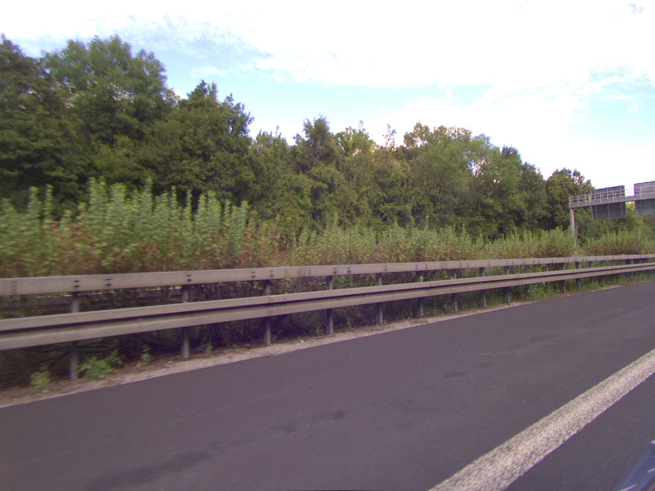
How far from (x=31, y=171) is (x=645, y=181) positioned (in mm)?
62251

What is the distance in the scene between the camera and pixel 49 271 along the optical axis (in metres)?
5.29

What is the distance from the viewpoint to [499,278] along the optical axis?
10572mm

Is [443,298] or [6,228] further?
[443,298]

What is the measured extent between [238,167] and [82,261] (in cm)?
2436

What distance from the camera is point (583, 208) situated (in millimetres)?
60772

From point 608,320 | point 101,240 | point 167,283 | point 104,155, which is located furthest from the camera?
point 104,155

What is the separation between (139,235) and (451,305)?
7.42 m

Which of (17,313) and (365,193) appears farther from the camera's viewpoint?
(365,193)

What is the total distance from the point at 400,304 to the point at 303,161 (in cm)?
2676

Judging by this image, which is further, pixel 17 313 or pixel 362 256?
pixel 362 256

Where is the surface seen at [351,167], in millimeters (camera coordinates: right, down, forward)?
(2264, -7158, 38347)

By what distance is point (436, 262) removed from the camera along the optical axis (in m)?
9.24

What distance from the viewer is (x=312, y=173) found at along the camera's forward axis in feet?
114

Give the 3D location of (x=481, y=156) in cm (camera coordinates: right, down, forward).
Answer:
(1678, -927, 4370)

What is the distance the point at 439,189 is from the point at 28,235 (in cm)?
3888

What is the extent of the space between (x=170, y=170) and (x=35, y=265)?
21525 mm

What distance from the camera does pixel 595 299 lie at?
422 inches

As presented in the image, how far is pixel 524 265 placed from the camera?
12.4m

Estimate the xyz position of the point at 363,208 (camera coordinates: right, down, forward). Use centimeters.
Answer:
(322, -312, 3575)

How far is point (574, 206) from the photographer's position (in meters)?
55.8

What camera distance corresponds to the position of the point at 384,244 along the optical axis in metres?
9.01

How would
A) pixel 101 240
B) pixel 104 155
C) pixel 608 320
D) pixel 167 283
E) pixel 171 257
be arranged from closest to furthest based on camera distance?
pixel 101 240 < pixel 167 283 < pixel 171 257 < pixel 608 320 < pixel 104 155
